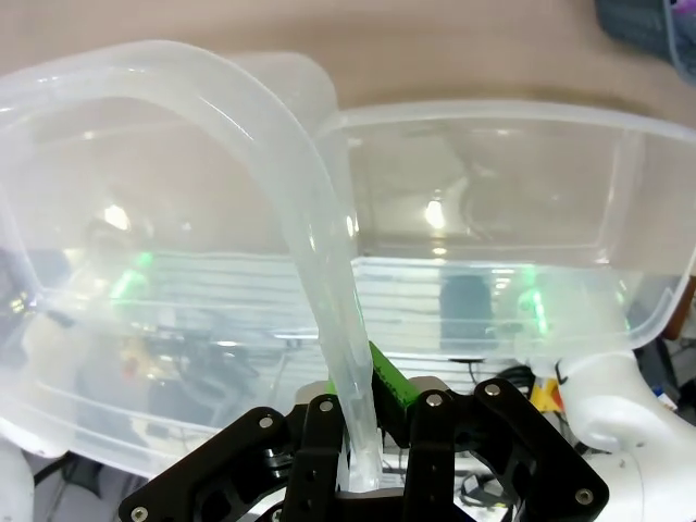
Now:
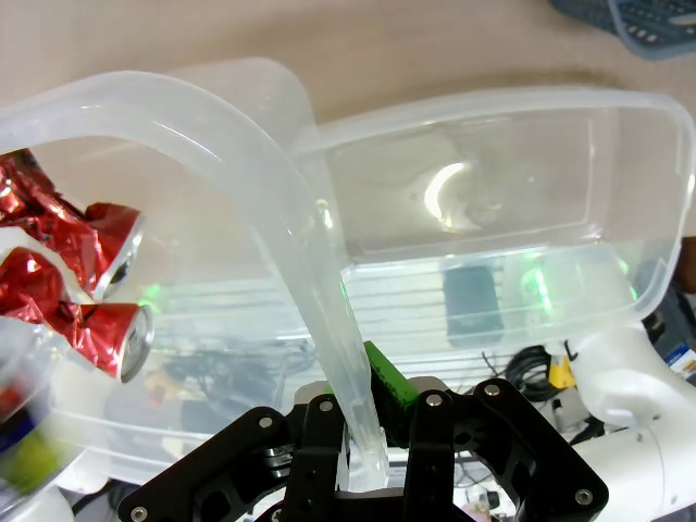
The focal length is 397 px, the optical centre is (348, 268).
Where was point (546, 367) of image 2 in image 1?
[528, 389]
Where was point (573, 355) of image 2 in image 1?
[563, 378]
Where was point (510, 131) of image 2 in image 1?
[537, 144]
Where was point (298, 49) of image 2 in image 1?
[341, 30]
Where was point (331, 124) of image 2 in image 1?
[361, 111]
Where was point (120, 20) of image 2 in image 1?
out of view
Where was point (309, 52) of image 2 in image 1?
[351, 35]
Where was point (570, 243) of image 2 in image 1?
[576, 264]
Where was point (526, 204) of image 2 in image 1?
[540, 220]
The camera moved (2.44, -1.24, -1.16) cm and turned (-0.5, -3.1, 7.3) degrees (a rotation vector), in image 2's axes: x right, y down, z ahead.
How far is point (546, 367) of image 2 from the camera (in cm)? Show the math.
In image 1: (528, 389)
Lens distortion: too large to triangulate
Estimated depth ≈ 66.9 cm
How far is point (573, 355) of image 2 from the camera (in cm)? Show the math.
In image 1: (563, 378)
Lens distortion: too large to triangulate
Estimated depth ≈ 41.5 cm
